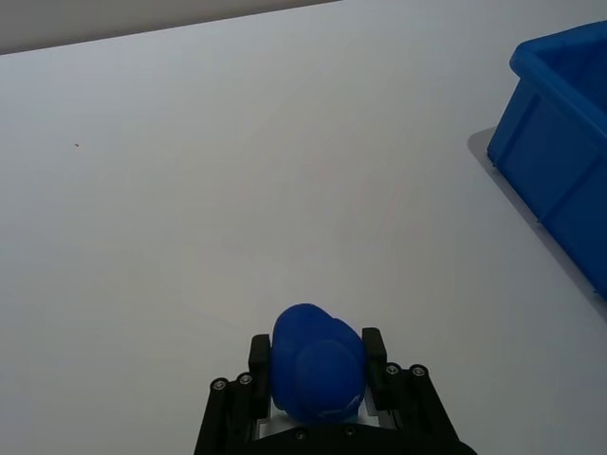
1. What depth would a depth sensor at the camera report for the point at x=257, y=48? Use centimeters.
33.2
2. What depth would a depth sensor at the camera report for the point at x=219, y=409? Use centimeters.
13.9
3. What depth would a depth sensor at the camera report for the point at x=550, y=67? Use centimeters.
20.8
4. What depth would a depth sensor at the camera report for the point at x=533, y=339? Use centimeters.
18.6
5. What depth would a depth sensor at the camera report for the point at x=490, y=342? Use centimeters.
18.6
6. What depth would a depth sensor at the camera report for the point at x=185, y=81? Use centimeters.
30.7
